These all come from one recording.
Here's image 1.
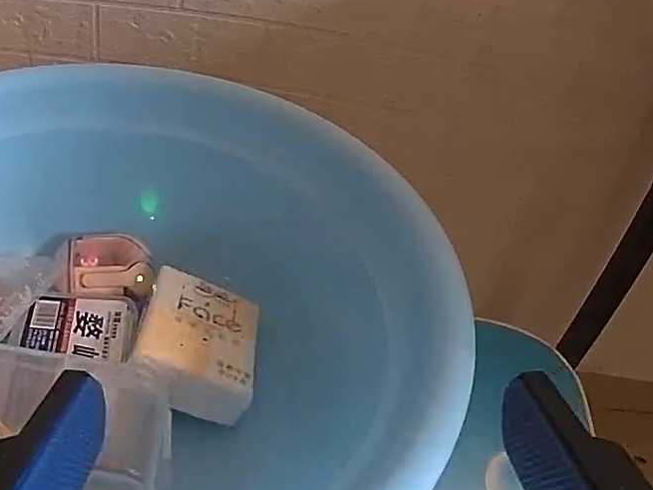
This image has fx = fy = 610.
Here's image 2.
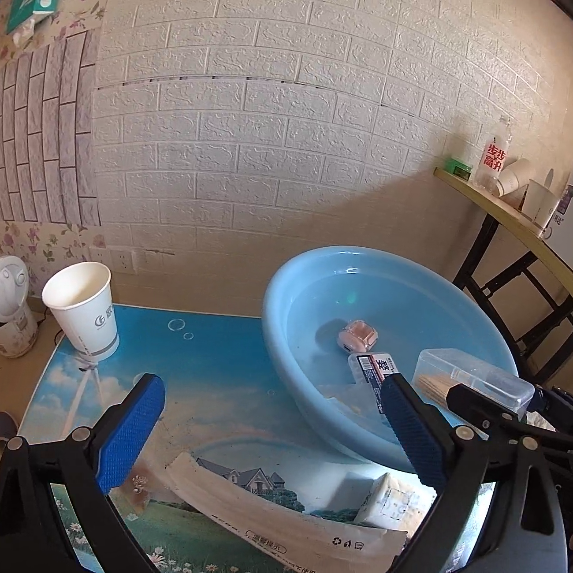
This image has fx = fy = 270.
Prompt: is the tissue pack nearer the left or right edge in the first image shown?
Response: Left

